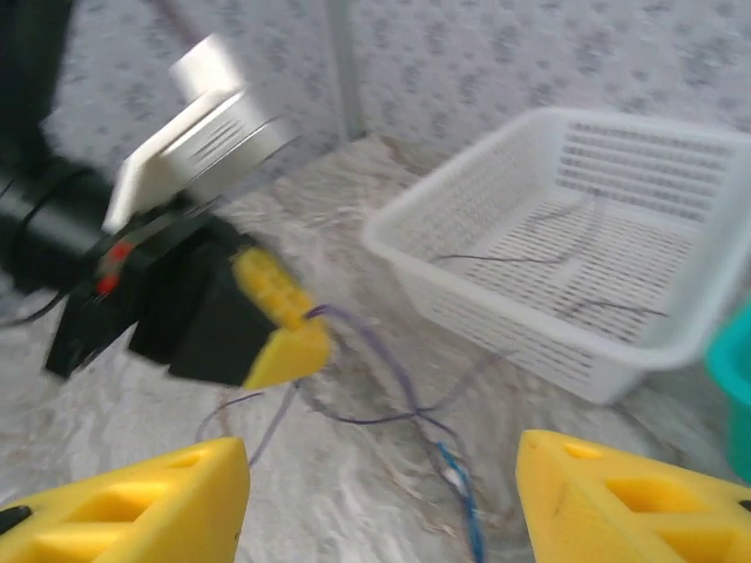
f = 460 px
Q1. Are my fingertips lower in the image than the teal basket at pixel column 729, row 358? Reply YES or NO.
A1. YES

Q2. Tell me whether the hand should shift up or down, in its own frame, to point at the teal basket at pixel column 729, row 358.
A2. down

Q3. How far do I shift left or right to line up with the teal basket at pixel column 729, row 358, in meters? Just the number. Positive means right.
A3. 0.196

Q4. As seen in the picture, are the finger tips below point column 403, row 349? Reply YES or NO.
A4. YES

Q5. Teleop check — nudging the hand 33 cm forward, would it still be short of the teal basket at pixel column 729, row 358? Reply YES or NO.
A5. NO

